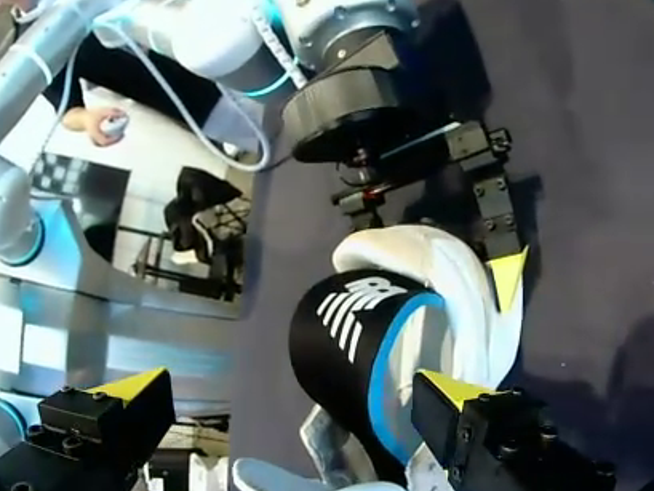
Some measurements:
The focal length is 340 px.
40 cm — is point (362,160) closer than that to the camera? Yes
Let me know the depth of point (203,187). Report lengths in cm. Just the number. 189.3
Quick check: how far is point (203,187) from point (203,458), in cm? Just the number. 187.6
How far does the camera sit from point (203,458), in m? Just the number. 1.940
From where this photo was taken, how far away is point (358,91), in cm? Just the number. 14.2
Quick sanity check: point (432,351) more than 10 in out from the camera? No
